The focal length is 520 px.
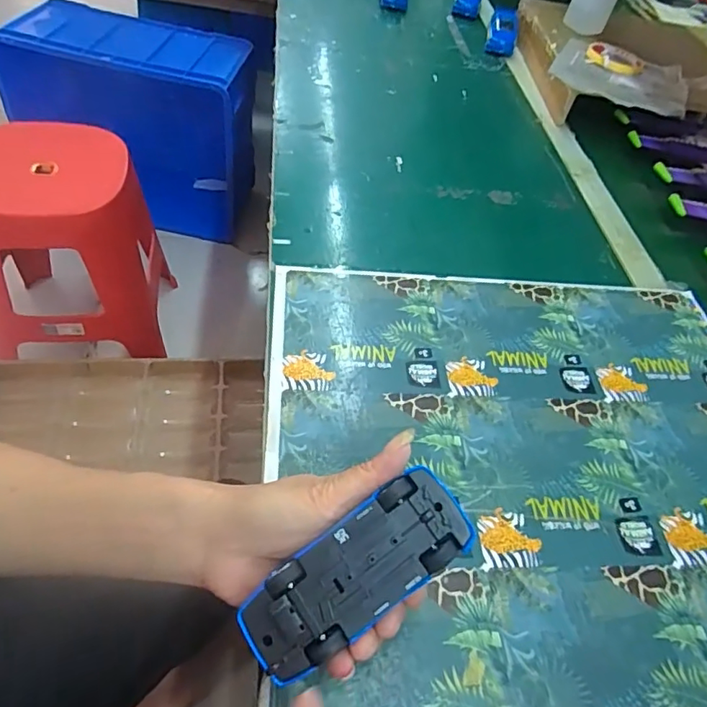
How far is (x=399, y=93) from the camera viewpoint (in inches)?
30.60

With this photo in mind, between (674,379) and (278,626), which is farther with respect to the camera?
(674,379)

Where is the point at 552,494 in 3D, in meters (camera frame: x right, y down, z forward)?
(0.153, 0.108, 0.409)

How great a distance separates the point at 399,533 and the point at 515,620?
0.425ft

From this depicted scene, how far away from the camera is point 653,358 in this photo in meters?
0.51

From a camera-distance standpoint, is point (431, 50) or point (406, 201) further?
point (431, 50)

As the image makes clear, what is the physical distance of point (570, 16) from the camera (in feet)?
2.81

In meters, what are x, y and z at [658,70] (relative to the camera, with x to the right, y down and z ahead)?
(0.459, -0.426, 0.780)

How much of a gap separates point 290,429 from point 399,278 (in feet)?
0.68

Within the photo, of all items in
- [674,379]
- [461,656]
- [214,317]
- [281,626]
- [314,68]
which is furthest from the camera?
[214,317]

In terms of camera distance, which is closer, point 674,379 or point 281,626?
point 281,626

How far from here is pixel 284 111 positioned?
0.70 meters

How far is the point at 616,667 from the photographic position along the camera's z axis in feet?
1.12

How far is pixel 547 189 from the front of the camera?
2.174 ft

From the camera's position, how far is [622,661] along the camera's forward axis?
1.134 feet

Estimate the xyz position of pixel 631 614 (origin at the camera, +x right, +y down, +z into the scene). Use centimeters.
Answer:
(18.8, 17.7, 36.4)

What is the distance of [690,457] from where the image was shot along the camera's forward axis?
0.45 meters

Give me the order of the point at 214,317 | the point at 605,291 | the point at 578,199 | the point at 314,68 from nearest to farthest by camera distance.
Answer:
the point at 605,291 → the point at 578,199 → the point at 314,68 → the point at 214,317

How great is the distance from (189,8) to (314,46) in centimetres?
106.7

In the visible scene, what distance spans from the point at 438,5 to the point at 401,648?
1092 mm

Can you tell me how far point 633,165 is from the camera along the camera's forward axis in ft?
2.52

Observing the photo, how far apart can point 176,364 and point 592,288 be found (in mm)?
817

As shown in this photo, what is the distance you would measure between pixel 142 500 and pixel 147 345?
878mm
